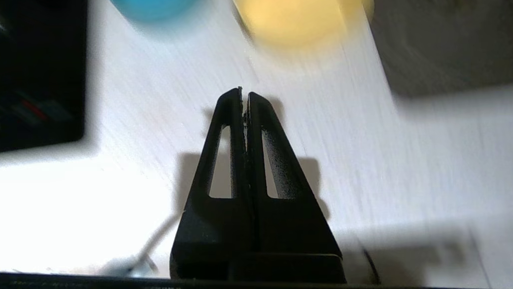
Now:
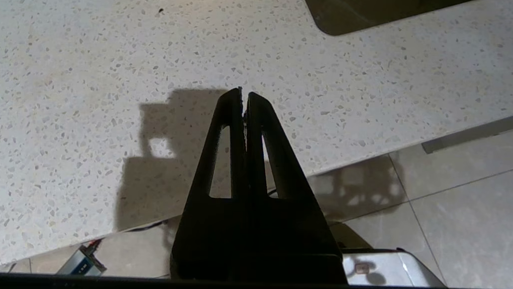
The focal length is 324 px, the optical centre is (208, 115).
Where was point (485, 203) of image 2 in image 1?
out of view
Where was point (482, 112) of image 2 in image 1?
out of view
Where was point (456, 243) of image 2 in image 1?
out of view
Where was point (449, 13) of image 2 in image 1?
out of view
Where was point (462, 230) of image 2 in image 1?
out of view
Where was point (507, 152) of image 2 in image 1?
out of view
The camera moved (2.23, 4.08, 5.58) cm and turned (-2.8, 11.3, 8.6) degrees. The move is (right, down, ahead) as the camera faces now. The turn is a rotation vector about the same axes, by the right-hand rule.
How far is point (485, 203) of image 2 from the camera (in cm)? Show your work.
Match in image 1: out of view, so can't triangulate
Depth by eye ≈ 93.9 cm
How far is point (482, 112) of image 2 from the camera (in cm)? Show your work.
Match in image 1: out of view, so can't triangulate
Depth by eye ≈ 24.5 cm
